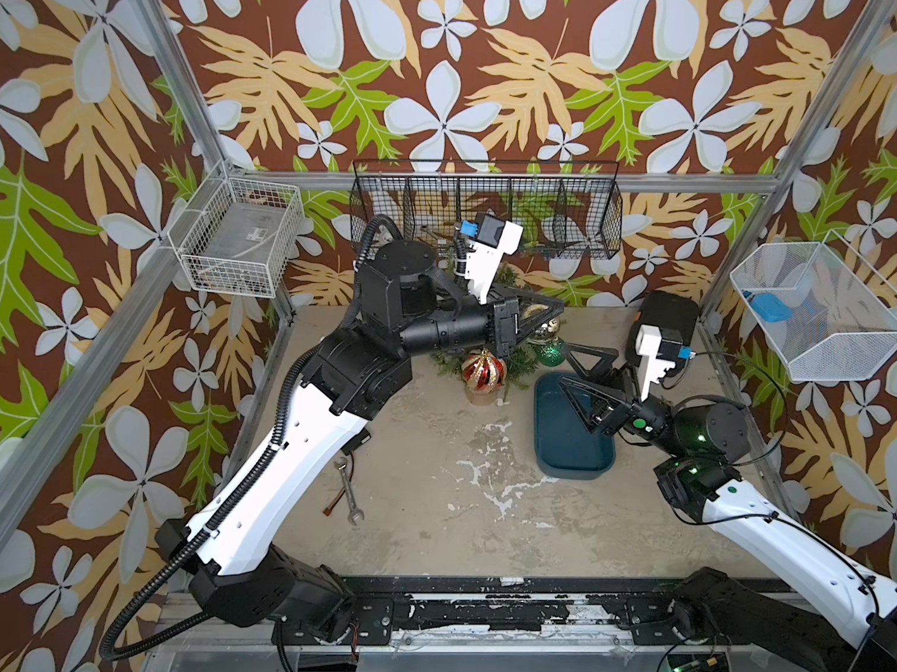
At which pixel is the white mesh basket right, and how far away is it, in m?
(843, 323), 0.801 m
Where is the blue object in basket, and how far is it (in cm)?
(770, 305), 88.0 cm
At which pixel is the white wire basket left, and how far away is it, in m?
(240, 236), 0.874 m
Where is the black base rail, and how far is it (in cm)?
(521, 609), 77.4 cm
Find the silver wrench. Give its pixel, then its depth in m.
(340, 463), 0.936 m
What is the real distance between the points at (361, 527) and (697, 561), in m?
0.650
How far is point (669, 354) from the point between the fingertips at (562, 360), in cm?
13.0
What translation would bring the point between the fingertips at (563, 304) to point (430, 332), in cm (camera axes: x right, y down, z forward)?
-15.0, 3.6, -5.5
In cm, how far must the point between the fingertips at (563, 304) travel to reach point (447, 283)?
17.1
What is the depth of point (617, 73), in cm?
80.0
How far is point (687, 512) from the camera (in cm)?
57.9
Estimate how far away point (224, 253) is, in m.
0.844
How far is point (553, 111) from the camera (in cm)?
85.4
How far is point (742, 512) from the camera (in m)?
0.519
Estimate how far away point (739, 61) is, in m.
0.790
